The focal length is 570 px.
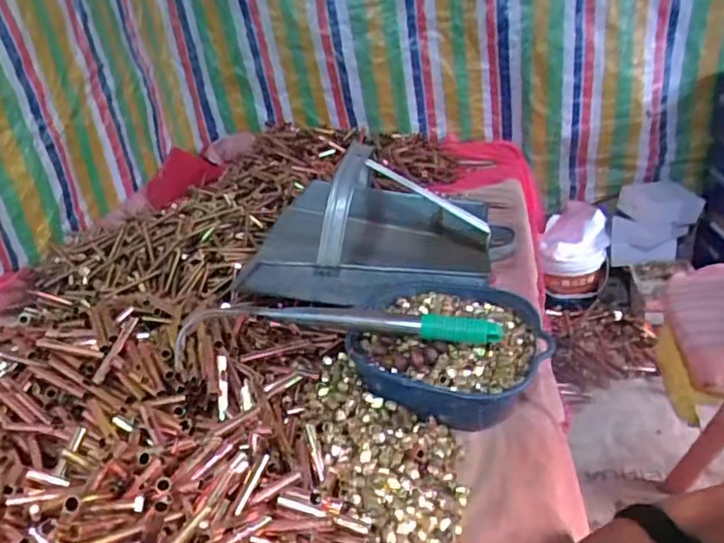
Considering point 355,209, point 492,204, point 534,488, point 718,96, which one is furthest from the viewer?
point 718,96

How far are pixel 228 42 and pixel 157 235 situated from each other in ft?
2.429

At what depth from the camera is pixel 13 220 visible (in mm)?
1158

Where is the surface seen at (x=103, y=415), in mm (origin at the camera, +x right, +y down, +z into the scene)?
(-278, 154, 615)

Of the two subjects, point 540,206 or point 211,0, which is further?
point 540,206

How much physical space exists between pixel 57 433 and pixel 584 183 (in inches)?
62.99

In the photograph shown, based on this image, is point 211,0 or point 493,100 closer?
point 211,0

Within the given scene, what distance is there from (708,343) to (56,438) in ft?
3.273

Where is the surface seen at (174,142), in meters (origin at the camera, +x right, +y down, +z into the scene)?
(-0.559, -0.383, 1.705)

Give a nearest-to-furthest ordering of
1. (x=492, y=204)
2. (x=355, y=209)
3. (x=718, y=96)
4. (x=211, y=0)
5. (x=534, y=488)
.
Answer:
1. (x=534, y=488)
2. (x=355, y=209)
3. (x=492, y=204)
4. (x=211, y=0)
5. (x=718, y=96)

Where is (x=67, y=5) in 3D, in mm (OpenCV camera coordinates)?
(-633, -571, 1230)

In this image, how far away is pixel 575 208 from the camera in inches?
70.09

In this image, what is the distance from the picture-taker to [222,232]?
1.052 meters

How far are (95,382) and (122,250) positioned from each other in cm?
47.5

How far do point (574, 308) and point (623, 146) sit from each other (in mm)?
570

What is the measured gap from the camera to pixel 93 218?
55.41 inches

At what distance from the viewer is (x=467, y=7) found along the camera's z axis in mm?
1812

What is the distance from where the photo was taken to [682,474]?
1.038 metres

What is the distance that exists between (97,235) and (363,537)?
95.5 cm

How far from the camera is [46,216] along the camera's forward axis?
4.050 feet

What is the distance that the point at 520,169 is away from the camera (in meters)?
1.708

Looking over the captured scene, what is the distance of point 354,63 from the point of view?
161.4 centimetres

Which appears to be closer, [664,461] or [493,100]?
[664,461]
